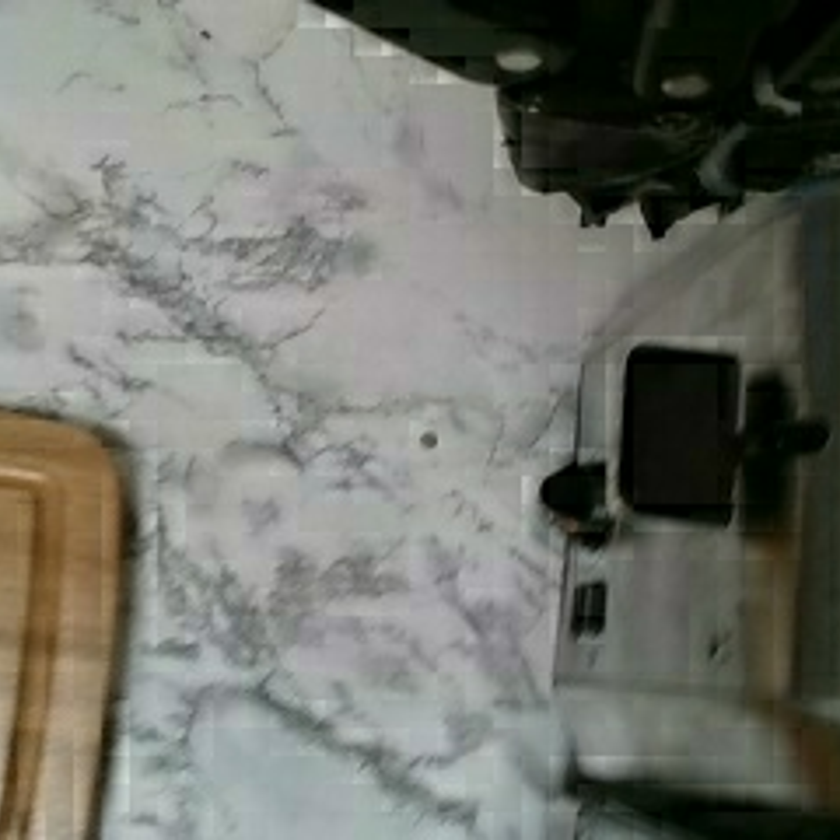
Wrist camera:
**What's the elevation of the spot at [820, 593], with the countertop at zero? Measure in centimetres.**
16.3

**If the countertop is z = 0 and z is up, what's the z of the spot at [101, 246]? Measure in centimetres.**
0.0

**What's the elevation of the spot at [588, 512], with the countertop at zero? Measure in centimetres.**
5.8

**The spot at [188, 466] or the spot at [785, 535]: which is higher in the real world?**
spot at [785, 535]

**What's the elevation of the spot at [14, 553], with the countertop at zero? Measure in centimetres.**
1.9

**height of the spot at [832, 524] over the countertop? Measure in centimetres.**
16.6

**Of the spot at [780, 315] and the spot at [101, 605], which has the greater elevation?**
spot at [780, 315]

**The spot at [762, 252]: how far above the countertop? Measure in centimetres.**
14.5

